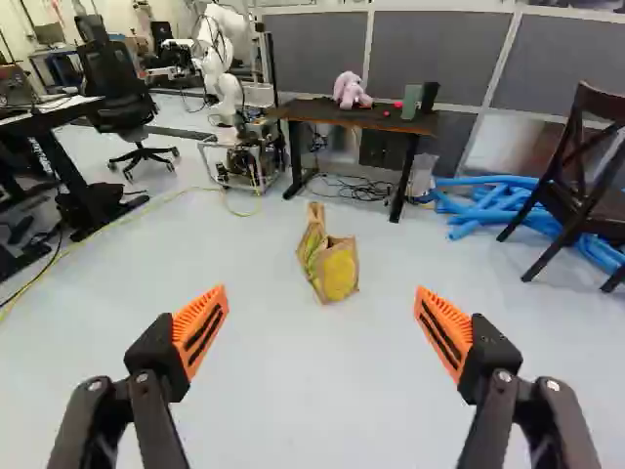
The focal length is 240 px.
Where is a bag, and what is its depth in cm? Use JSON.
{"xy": [328, 258], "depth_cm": 105.9}
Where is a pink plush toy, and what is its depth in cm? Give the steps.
Position in the image: (348, 90)
Endpoints: (335, 101), (361, 86)
Apparent span = sqrt((361 - 335)^2 + (101 - 86)^2) = 30 px
Real span: about 20.1 cm
Depth = focal length * real span / apparent span = 240 * 20.1 / 30 = 160.8 cm
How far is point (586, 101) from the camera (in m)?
0.925
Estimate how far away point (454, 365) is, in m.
0.128
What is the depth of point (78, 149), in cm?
288.7
